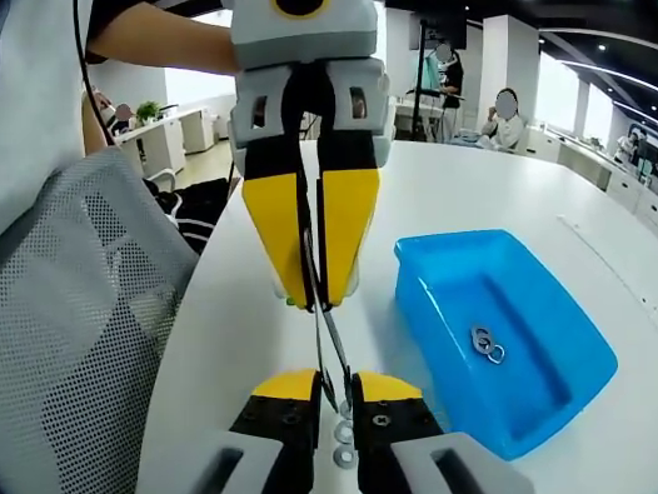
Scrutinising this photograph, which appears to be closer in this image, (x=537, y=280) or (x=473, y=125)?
(x=537, y=280)

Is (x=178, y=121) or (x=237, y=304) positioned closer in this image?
(x=237, y=304)

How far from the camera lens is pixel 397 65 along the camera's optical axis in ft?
10.633

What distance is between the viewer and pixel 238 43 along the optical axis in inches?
4.10

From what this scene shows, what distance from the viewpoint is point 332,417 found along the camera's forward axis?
5.33 inches

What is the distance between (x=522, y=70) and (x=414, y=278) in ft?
14.628

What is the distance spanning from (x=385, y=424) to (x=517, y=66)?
4490 mm

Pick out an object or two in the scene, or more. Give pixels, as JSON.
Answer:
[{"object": "thin metal tweezers", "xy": [322, 312]}]

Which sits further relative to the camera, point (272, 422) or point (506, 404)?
point (506, 404)

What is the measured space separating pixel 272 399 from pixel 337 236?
0.060 m

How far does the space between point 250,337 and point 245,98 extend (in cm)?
16.1

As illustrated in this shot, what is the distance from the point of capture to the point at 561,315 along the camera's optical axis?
13.9 cm

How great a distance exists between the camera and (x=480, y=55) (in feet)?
9.368

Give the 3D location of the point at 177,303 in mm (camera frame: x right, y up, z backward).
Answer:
(-159, -58, -240)

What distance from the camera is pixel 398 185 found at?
417mm

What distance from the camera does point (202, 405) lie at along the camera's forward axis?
0.136m

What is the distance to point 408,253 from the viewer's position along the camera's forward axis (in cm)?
17.9

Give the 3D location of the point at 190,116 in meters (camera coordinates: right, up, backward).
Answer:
(-2.057, 1.930, -3.193)
